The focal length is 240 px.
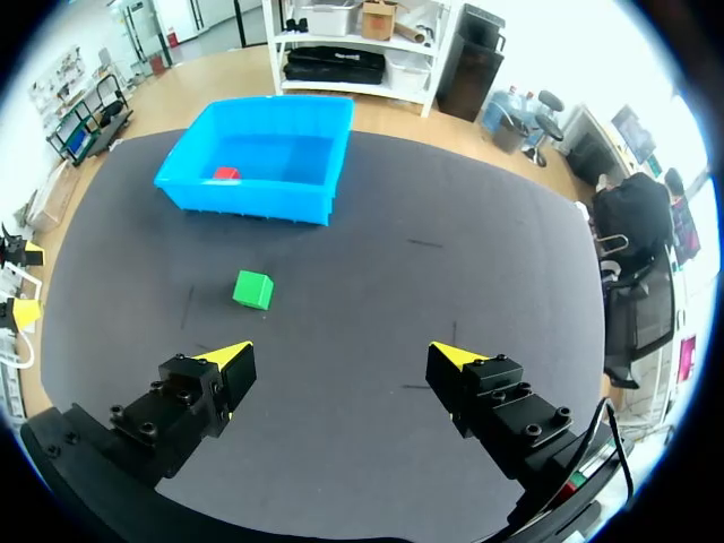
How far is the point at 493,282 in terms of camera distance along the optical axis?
0.262m

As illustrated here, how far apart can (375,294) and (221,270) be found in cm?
17.7

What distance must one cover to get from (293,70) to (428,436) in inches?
75.94

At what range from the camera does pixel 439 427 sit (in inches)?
7.85

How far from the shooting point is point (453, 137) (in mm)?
1394

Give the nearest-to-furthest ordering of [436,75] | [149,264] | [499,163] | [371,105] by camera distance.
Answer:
1. [149,264]
2. [436,75]
3. [499,163]
4. [371,105]

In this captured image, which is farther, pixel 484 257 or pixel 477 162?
pixel 477 162

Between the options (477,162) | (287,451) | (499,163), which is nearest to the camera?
(287,451)

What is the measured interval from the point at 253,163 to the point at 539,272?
44.5 cm

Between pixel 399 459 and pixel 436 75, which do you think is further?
pixel 436 75

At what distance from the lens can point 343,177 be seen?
0.302m

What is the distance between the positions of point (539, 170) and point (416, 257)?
2.019 metres

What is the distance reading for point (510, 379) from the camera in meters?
0.064

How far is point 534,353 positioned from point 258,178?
0.441 m

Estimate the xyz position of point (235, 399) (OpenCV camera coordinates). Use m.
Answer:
(-0.045, 0.054, 0.077)

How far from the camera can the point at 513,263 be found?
0.895 feet

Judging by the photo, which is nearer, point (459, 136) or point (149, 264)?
point (149, 264)

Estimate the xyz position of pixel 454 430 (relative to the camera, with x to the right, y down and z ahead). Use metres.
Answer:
(0.115, 0.183, 0.198)

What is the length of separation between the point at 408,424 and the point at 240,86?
243.5cm

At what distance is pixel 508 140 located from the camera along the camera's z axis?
4.358 ft

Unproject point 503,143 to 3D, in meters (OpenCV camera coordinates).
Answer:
(1.172, -0.918, 1.369)

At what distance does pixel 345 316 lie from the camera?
240 millimetres

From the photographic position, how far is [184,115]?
1394mm
